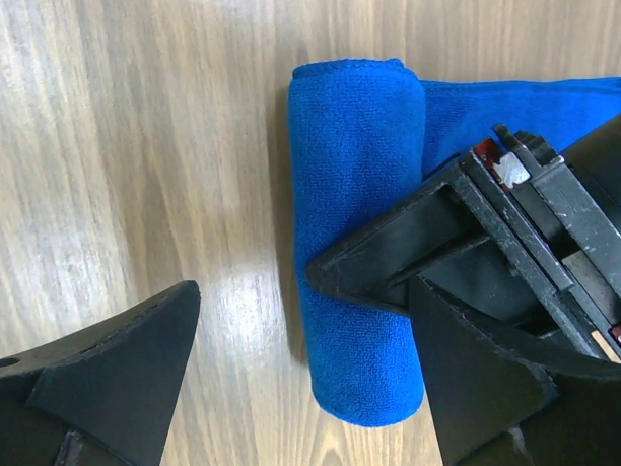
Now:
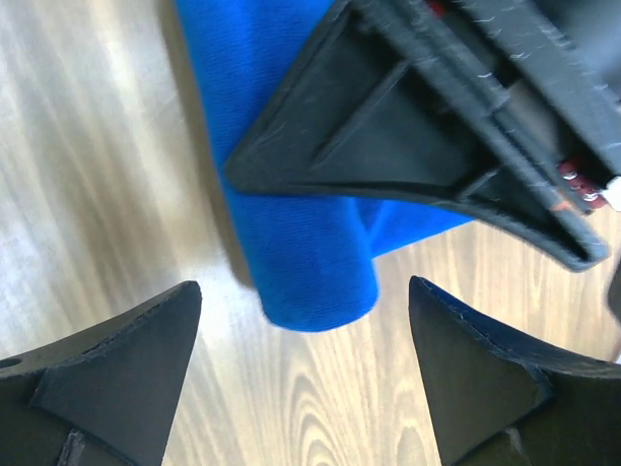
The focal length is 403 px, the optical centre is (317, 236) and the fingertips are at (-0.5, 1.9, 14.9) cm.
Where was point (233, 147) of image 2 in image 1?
[317, 255]
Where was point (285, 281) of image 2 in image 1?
[344, 377]
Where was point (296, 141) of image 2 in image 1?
[375, 265]
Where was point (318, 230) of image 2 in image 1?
[380, 339]
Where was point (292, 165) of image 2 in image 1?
[368, 283]
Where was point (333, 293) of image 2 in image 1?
[386, 396]
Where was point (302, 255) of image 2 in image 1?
[364, 357]
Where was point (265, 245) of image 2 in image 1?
[330, 341]
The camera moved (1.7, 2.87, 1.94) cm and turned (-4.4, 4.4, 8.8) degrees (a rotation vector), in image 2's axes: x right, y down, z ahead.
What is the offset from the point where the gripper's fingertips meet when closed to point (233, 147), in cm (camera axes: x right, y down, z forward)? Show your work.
In image 1: (317, 255)
Lens distortion: small
Corrected for the turn = (317, 255) rotated by (4.4, -4.4, -8.8) degrees = (287, 226)
Shift in y = 226 - 147 = 79 px
Pixels from centre = 226 - 236 = -10 px
Depth = (focal length * move down - pixels from centre * move ahead) / shift = (403 * 2.87 - (-10) * 1.94) / 79 = (1156.61 - (-19.4)) / 79 = 1176.01 / 79 = 14.9 cm
Right of the camera = (x - centre x) * depth / focal length = (233 - 317) * 14.9 / 403 = -3.1 cm
Down from the camera = (y - centre y) * depth / focal length = (147 - 236) * 14.9 / 403 = -3.3 cm
From the fingertips = (right, down, depth) - fingertips = (-3.1, -3.3, 14.9) - (-0.5, 1.9, 14.9) = (-2.6, -5.2, 0.0) cm
Is that point where the fingertips would close? no
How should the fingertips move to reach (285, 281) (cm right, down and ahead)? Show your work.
In image 1: (344, 377)
Lens distortion: small
Corrected for the turn = (344, 377) rotated by (4.4, -4.4, -8.8) degrees = (331, 339)
Shift in y = 339 - 281 = 58 px
Pixels from centre = 339 - 236 = 103 px
Depth = (focal length * move down - pixels from centre * move ahead) / shift = (403 * 2.87 - 103 * 1.94) / 58 = (1156.61 - 199.82) / 58 = 956.79 / 58 = 16.5 cm
Right of the camera = (x - centre x) * depth / focal length = (285 - 317) * 16.5 / 403 = -1.3 cm
Down from the camera = (y - centre y) * depth / focal length = (281 - 236) * 16.5 / 403 = 1.8 cm
From the fingertips = (right, down, depth) - fingertips = (-1.3, 1.8, 16.5) - (-0.5, 1.9, 14.9) = (-0.8, -0.1, 1.6) cm
Is that point where the fingertips would close? maybe
